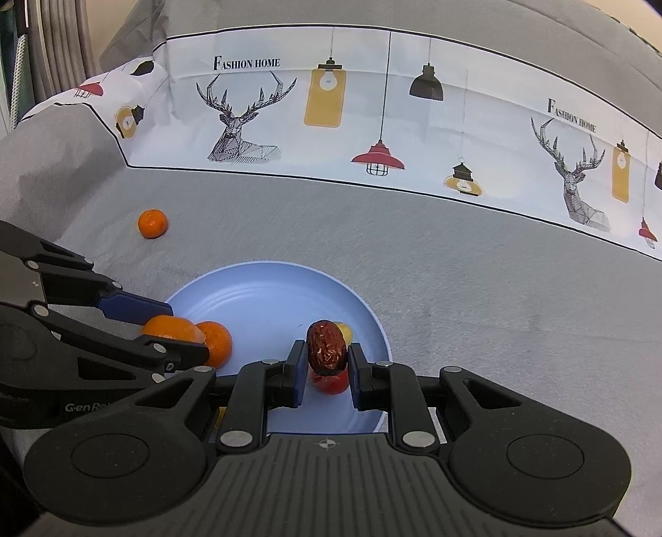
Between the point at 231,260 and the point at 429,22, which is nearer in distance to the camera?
the point at 231,260

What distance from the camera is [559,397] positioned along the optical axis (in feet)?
0.695

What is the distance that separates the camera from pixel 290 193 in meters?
0.399

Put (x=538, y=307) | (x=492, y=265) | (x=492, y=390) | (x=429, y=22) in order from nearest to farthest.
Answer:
(x=492, y=390), (x=538, y=307), (x=492, y=265), (x=429, y=22)

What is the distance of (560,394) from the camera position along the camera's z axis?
8.44 inches

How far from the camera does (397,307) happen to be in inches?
11.10

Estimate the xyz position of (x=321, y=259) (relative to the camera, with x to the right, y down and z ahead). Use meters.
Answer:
(-0.007, -0.019, 0.321)

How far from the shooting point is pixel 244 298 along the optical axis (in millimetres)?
278

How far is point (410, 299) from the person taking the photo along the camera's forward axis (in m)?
0.289

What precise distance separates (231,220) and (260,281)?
11.9cm

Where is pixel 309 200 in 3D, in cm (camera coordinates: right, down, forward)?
(-2.4, -9.9, 39.2)

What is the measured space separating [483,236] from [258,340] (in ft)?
0.970

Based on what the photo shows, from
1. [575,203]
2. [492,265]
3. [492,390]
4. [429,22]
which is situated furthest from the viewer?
[575,203]

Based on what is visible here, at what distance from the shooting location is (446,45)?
38.8 centimetres

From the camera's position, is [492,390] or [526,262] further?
[526,262]

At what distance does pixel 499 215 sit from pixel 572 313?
0.179 meters

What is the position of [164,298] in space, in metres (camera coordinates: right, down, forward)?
(-0.162, 0.020, 0.278)

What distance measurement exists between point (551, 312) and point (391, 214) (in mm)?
228

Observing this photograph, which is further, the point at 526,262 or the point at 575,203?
the point at 575,203

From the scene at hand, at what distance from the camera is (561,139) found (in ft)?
1.340

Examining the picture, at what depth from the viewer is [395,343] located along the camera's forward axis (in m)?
0.257

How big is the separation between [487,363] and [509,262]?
15.1 cm

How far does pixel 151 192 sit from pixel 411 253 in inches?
14.72
